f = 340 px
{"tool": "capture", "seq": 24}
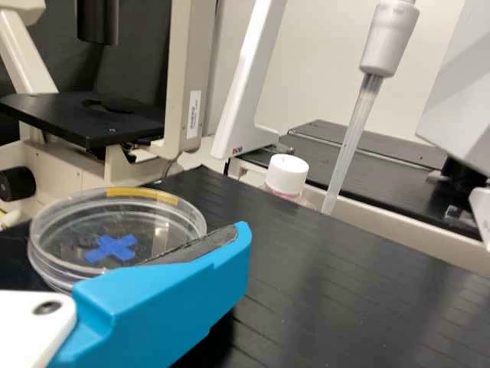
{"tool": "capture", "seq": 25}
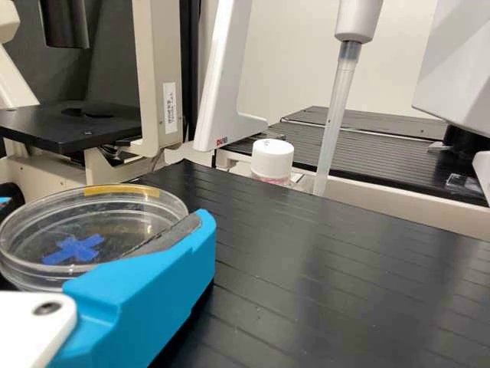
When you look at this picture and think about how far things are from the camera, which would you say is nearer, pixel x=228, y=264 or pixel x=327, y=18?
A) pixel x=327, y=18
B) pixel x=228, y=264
B)
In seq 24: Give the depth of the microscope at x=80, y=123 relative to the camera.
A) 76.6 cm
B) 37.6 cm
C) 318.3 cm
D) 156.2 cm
B)
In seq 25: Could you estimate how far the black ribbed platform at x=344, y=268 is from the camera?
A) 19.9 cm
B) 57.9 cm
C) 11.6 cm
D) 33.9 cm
A)
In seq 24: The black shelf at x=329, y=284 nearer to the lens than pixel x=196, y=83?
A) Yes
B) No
A)
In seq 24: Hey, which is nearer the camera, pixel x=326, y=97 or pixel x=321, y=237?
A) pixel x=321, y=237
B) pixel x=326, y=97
A)
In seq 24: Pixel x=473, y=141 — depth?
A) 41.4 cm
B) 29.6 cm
A)
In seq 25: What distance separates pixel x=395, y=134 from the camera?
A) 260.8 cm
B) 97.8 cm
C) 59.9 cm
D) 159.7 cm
C)
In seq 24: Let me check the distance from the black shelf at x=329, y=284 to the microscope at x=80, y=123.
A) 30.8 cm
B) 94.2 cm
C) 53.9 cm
A)
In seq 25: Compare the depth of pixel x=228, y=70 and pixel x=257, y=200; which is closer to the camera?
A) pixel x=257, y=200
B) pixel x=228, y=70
A)
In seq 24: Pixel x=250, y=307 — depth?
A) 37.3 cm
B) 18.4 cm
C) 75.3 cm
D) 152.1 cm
B)
